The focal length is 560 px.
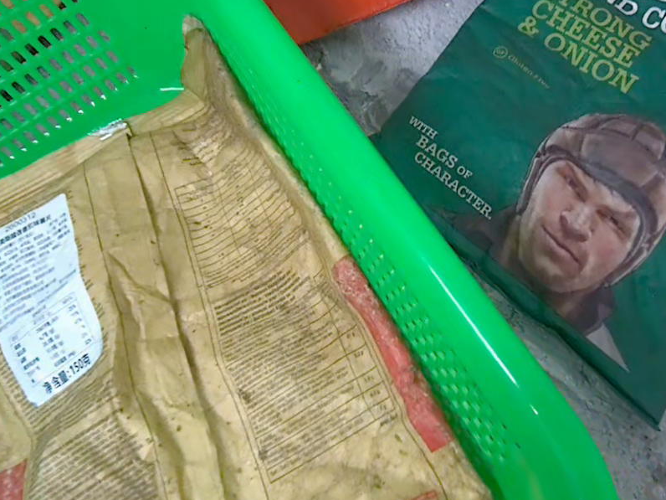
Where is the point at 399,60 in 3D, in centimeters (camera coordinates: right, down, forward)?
(4.1, -10.6, 33.5)

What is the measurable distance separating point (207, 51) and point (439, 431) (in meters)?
0.202

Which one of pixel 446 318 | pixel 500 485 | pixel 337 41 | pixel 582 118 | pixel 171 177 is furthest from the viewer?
pixel 337 41

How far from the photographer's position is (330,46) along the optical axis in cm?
34.9

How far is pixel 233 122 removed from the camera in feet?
1.000

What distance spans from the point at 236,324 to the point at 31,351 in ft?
0.309

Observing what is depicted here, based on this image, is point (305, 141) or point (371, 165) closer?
point (371, 165)

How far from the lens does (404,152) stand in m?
0.290

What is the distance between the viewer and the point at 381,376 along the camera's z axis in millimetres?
243

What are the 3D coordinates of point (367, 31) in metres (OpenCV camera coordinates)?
(0.023, -0.126, 0.347)

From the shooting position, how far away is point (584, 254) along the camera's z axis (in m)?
0.256

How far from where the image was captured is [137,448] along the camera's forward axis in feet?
0.848

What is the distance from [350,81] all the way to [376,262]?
5.75 inches

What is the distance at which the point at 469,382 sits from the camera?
193 millimetres

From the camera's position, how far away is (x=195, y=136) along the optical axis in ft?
1.077

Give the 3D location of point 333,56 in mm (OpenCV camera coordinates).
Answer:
(2, -110, 346)

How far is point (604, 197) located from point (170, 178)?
0.228 m

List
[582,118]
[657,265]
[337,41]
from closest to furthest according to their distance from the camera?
[657,265]
[582,118]
[337,41]

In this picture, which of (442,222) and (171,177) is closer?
(442,222)

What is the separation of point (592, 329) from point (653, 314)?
3.0cm

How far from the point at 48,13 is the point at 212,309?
0.163 meters

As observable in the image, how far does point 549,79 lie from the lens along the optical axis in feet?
0.965

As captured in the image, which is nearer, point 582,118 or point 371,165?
point 371,165
